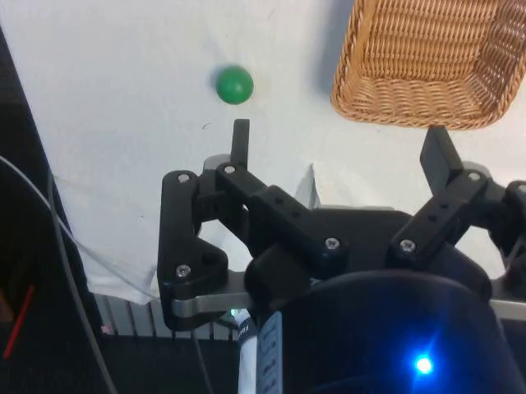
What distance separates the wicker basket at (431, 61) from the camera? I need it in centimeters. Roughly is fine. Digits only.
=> 57
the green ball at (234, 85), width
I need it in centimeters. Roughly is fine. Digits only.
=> 4
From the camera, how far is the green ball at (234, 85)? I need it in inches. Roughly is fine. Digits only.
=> 22
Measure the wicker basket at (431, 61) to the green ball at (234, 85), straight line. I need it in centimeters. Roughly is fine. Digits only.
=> 22
